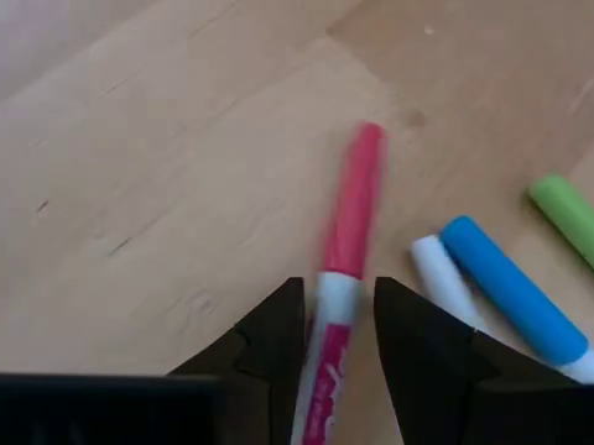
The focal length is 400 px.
<question>How do the point at (104, 308) and the point at (552, 254) compare, which is closer to the camera?</question>
<answer>the point at (104, 308)</answer>
<question>From where this photo was taken, how far away is the red marker near (350, 211)? No need to be exact.</question>
<answer>11 centimeters</answer>
<question>How long would a straight line from the point at (552, 254) to the red marker near (350, 211) be? No need to be exact.</question>
<answer>6 centimeters</answer>
<question>Distance of the point at (131, 162) from the lens? No need to be exact.</question>
<answer>11 centimeters</answer>
